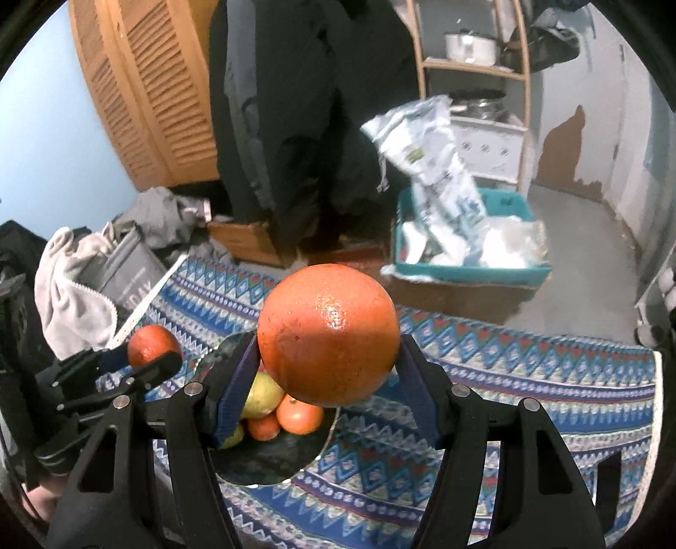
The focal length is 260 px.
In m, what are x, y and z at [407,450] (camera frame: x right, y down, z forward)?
(0.097, 0.214, 0.250)

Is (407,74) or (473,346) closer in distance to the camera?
(473,346)

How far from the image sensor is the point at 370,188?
57.5 cm

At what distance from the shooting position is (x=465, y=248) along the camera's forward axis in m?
0.496

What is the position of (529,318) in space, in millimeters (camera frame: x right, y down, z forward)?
(681, 151, 671)

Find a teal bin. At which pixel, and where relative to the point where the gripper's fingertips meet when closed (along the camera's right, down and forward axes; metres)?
[465, 270], offset (0.261, -0.041, 0.315)

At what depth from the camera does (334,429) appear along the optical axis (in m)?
0.280

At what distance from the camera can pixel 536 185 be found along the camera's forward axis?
3.671ft

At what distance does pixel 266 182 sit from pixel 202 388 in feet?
1.876

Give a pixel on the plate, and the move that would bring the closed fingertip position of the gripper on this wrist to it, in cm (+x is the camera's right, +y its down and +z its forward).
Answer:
(271, 465), offset (-7.7, 22.5, 14.9)

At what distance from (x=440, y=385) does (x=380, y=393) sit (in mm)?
255

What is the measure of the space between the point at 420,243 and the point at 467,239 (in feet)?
0.353

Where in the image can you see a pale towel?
(72,296)

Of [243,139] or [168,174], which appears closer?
[243,139]

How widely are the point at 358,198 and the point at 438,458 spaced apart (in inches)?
22.00

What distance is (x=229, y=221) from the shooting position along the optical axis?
37.80 inches

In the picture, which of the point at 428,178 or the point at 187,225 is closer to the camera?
the point at 428,178

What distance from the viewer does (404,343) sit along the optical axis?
0.101 m

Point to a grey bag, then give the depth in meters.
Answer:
[127, 275], 0.556 meters

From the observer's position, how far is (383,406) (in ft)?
0.943

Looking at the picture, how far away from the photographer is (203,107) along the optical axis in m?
0.565
